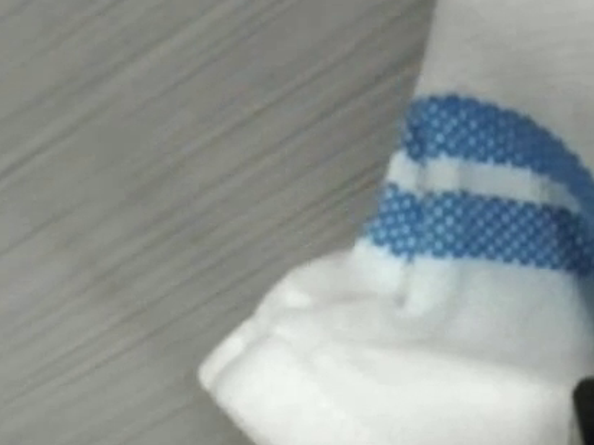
The z-distance from the camera to the point at (408,84) is 21.2 centimeters.
The range from the camera to the point at (492,336) is 17.4 centimeters.
The point at (397,280) sits 18.2 centimeters from the camera.
